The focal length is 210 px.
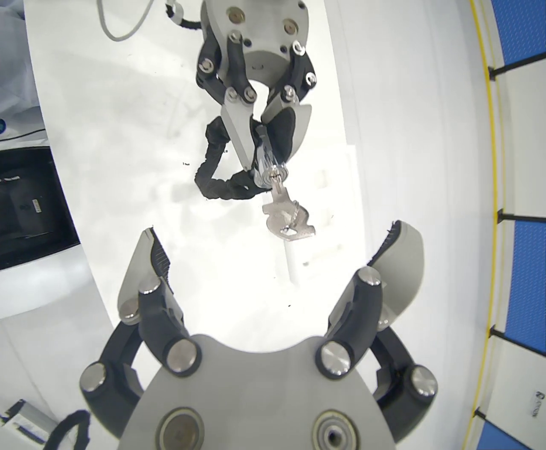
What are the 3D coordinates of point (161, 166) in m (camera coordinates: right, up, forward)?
(-0.197, 0.096, 0.377)

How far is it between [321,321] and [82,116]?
0.69 meters

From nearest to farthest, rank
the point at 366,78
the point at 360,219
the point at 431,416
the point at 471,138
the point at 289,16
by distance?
1. the point at 289,16
2. the point at 360,219
3. the point at 366,78
4. the point at 471,138
5. the point at 431,416

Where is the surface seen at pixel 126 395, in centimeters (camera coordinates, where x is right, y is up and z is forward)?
(-4.4, -5.6, 6.0)

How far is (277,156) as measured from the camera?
152 millimetres

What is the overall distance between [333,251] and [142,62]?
0.55 meters

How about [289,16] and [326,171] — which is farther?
[326,171]

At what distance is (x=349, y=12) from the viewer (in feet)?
3.82

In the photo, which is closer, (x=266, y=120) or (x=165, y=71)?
(x=266, y=120)

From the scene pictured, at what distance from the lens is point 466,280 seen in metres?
1.91

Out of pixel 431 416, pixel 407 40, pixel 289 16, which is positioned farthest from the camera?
pixel 431 416

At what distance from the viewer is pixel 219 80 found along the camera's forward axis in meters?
0.14

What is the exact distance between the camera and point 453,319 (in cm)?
189.1

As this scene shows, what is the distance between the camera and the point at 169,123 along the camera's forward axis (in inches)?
14.69

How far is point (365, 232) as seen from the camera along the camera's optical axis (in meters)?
1.36

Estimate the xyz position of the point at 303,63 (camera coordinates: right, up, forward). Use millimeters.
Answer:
(27, 116, 147)

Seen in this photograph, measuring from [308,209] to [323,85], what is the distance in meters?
0.30

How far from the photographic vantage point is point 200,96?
38.5 centimetres

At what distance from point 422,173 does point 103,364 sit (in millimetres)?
1968

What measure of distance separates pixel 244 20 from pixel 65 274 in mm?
765

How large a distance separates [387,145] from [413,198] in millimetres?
479

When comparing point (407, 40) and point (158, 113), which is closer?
point (158, 113)

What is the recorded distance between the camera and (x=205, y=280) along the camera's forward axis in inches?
16.91
